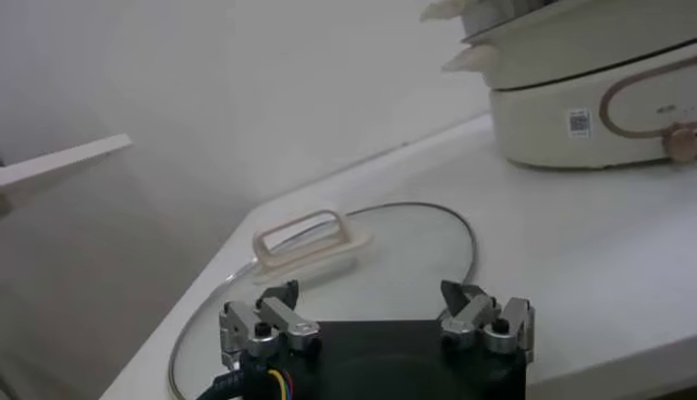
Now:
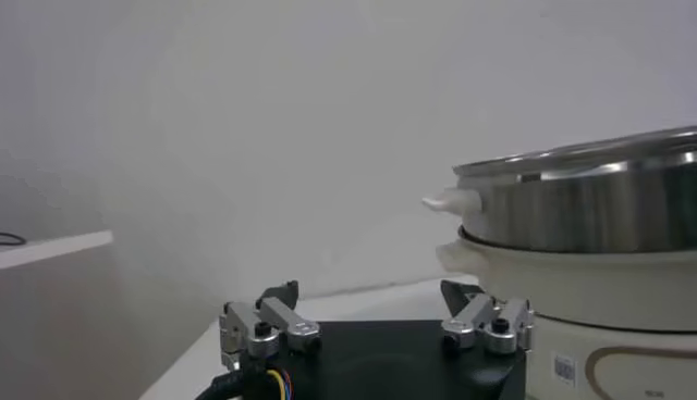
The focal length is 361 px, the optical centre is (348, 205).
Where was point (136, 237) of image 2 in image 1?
[149, 154]
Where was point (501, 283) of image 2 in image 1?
[510, 66]
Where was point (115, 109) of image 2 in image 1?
[83, 22]
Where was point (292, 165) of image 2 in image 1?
[280, 43]
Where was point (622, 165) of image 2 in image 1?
out of view
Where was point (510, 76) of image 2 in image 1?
out of view
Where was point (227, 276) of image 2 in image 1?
[245, 172]
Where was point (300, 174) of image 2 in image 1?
[290, 51]
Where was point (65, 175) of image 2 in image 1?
[59, 107]
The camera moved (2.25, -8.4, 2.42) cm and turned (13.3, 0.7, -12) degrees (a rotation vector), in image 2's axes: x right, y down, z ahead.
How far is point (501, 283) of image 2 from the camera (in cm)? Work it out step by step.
Match in image 1: (510, 66)
Lens distortion: small
Corrected for the turn = (510, 66) rotated by (-13.3, -0.7, 12) degrees = (513, 189)
Shift in y = 189 - 283 = -94 px
Pixels from centre = 189 - 205 = -16 px
Depth = (focal length * move down - pixels from centre * move ahead) / shift = (361 * (-8.4) - (-16) * 2.42) / (-94) = (-3032.4 - (-38.72)) / (-94) = -2993.68 / (-94) = 31.8 cm
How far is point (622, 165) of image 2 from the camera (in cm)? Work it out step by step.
Match in image 1: out of view, so can't triangulate
Depth: about 23.3 cm
